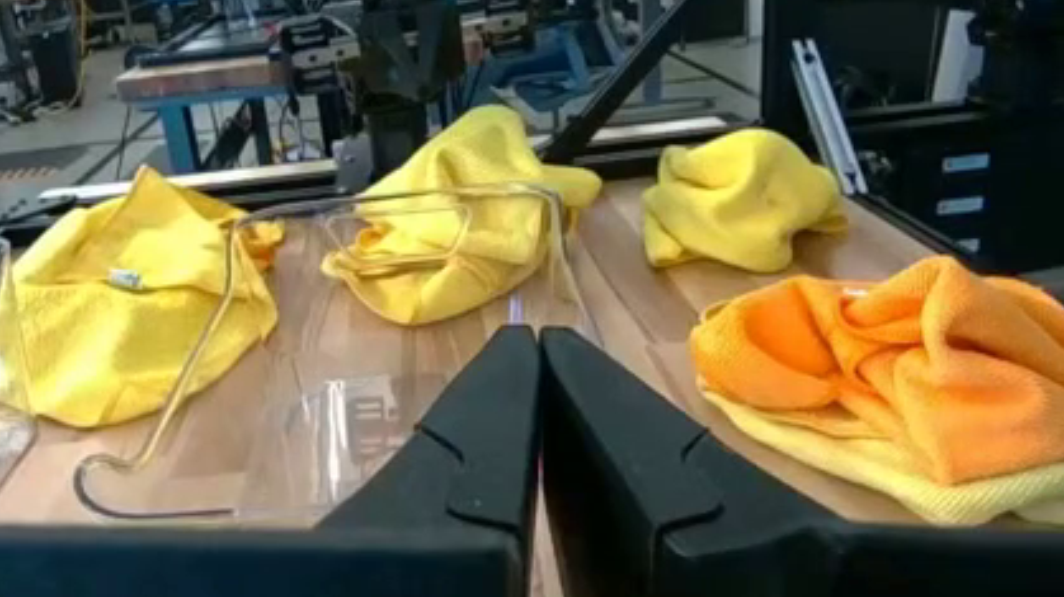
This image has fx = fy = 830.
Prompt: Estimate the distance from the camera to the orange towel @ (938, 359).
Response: Roughly 0.324 meters from the viewpoint.

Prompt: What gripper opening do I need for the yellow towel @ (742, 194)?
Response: 0.094 meters

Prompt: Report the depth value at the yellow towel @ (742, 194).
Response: Maybe 0.552 meters.

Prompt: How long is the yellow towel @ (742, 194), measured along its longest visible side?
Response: Roughly 0.140 meters at its longest.

